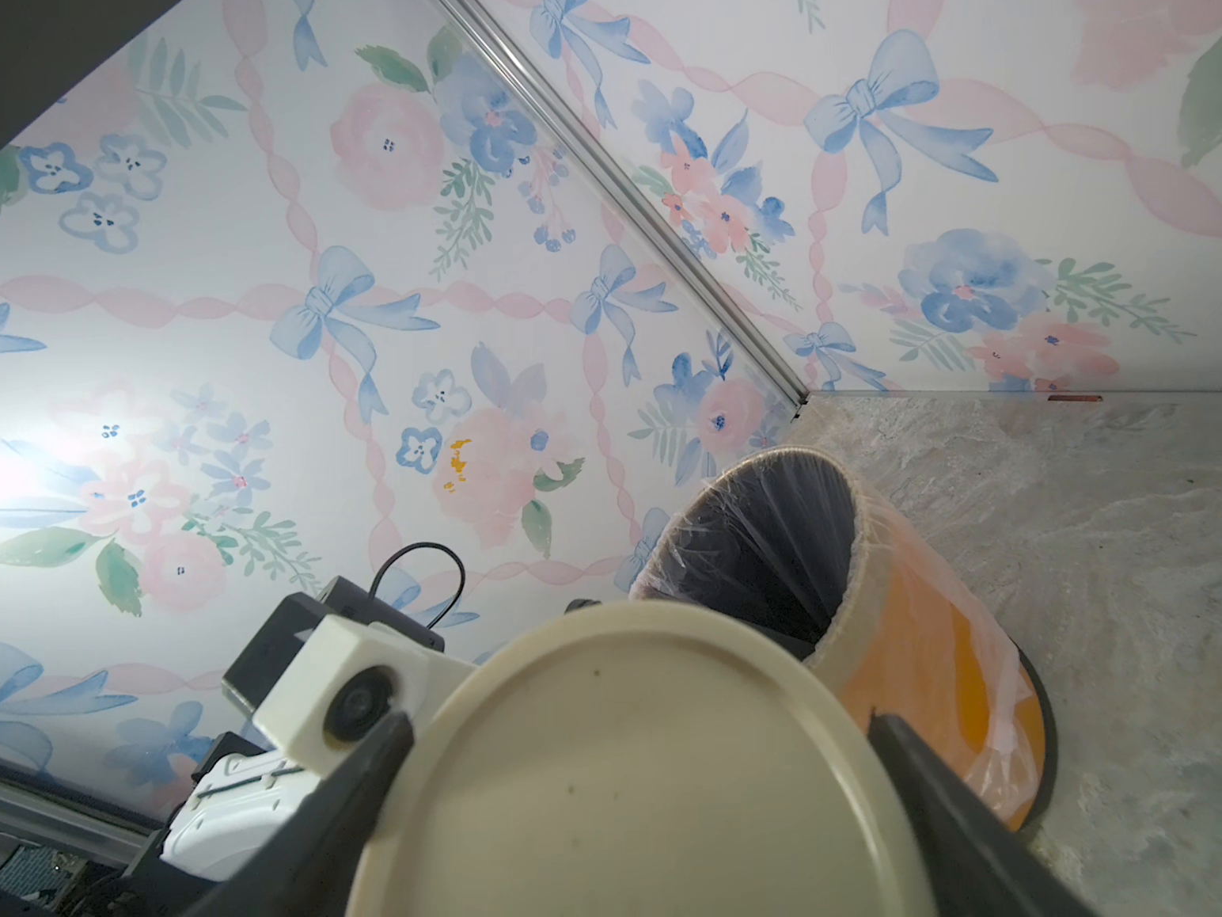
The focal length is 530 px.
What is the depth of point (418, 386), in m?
0.723
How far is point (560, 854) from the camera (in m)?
0.080
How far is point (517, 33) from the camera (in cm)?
71.8
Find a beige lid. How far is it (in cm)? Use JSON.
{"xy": [639, 770], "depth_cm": 8.3}
